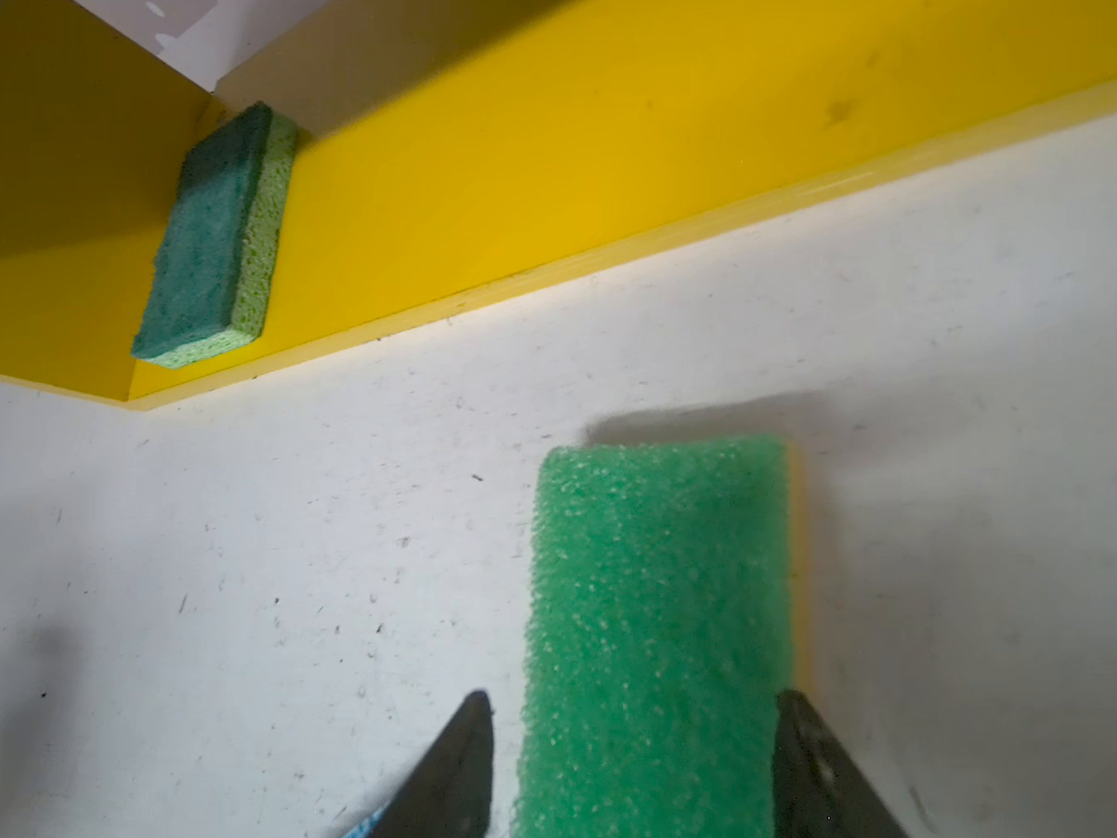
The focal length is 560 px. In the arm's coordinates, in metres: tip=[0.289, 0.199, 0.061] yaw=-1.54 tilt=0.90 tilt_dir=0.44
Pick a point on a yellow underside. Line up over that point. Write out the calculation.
Yellow underside: pixel (795, 59)
Going straight down, the gripper lands at: (699, 698)
Error right in the picture ~ 0.034 m
Error up in the picture ~ 0.158 m
Picture right, in the arm's axes = (cos(yaw), sin(yaw)) = (cos(-1.54), sin(-1.54)) = (0.031, -1.000)
Picture up, in the arm's axes = (-sin(yaw), cos(yaw)) = (1.000, 0.031)
Move = error right * picture right + error up * picture up = 0.034 * (0.031, -1.000) + 0.158 * (1.000, 0.031) = (0.159, -0.029) m
Target = tip + move = (0.289, 0.199) + (0.159, -0.029) = (0.448, 0.170) m
Distance to move = sqrt(0.159**2 + (-0.029)**2) = 0.162 m
Lined up before moving (within 0.02 m)? 0.162 >= 0.02, so no
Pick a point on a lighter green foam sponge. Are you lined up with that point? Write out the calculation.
Lighter green foam sponge: pixel (663, 526)
Going straight down, the gripper lands at: (699, 698)
Error right in the picture ~ -0.008 m
Error up in the picture ~ 0.034 m
Picture right, in the arm's axes = (cos(yaw), sin(yaw)) = (cos(-1.54), sin(-1.54)) = (0.031, -1.000)
Picture up, in the arm's axes = (-sin(yaw), cos(yaw)) = (1.000, 0.031)
Move = error right * picture right + error up * picture up = -0.008 * (0.031, -1.000) + 0.034 * (1.000, 0.031) = (0.034, 0.009) m
Target = tip + move = (0.289, 0.199) + (0.034, 0.009) = (0.323, 0.208) m
Distance to move = sqrt(0.034**2 + 0.009**2) = 0.035 m
Lined up (within 0.02 m)? 0.035 >= 0.02, so no
